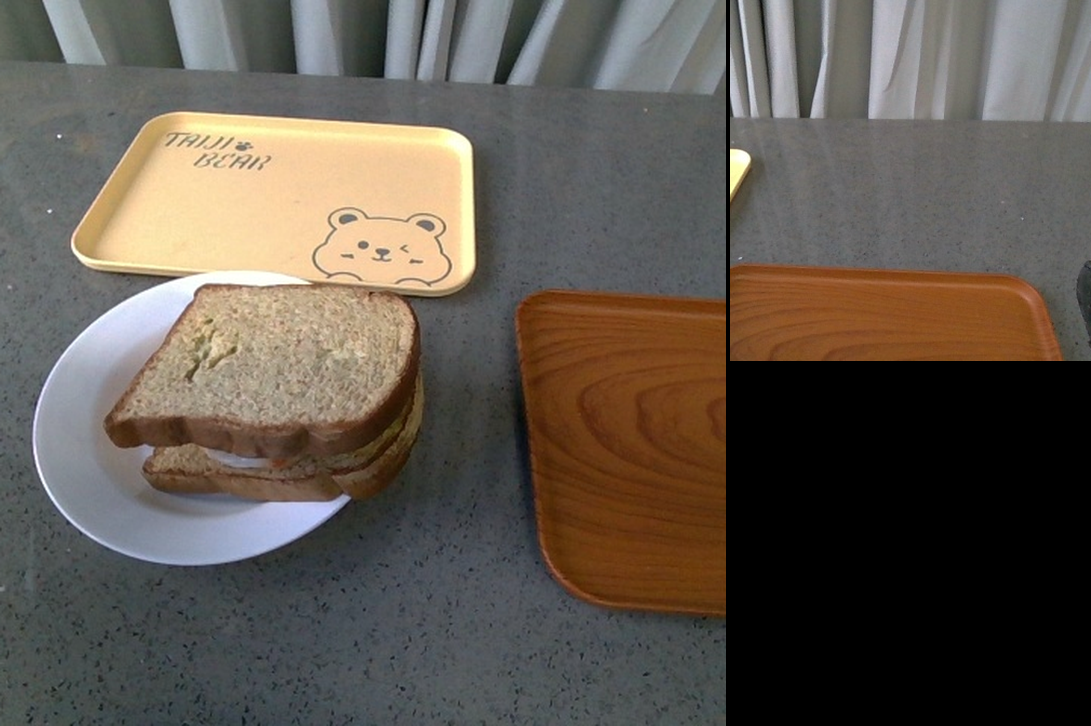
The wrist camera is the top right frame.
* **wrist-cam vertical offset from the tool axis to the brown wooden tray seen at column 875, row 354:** 227 mm down
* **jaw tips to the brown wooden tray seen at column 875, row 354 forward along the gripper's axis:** 150 mm
